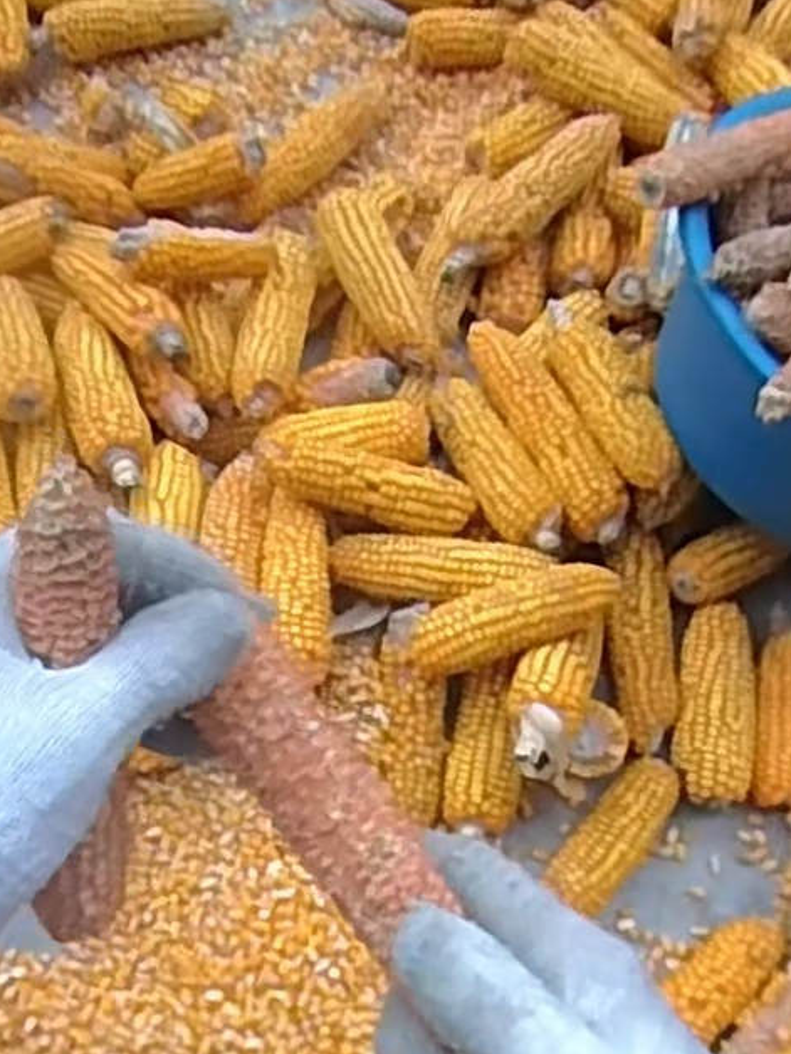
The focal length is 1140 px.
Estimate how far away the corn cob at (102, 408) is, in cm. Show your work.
Edge pixels: (62, 310), (134, 488)
True size ≈ 13.6 cm
Size in the image = √((134 − 62)² + (488 − 310)²) = 192 px
Depth = focal length × true size / size in the image = 1140 × 13.6 / 192 = 80.8 cm
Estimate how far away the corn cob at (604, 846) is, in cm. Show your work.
Edge pixels: (673, 767), (562, 899)
True size ≈ 11.4 cm
Size in the image = √((673 − 562)² + (899 − 767)²) = 172 px
Depth = focal length × true size / size in the image = 1140 × 11.4 / 172 = 75.6 cm
